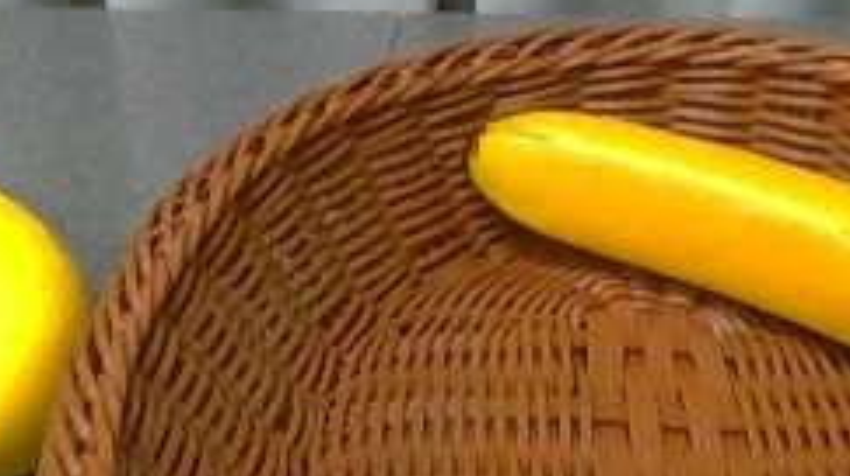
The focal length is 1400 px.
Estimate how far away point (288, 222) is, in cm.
36.6
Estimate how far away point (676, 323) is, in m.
0.39
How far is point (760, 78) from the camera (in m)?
0.42
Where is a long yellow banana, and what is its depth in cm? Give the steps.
Pixel: (813, 250)
Edge pixels: (767, 306), (827, 176)
Size in pixels = sqrt((827 - 767)^2 + (306 - 176)^2) = 143 px
Physical size: about 3.8 cm
Depth = focal length * physical size / size in pixels = 1400 * 3.8 / 143 = 37.2 cm
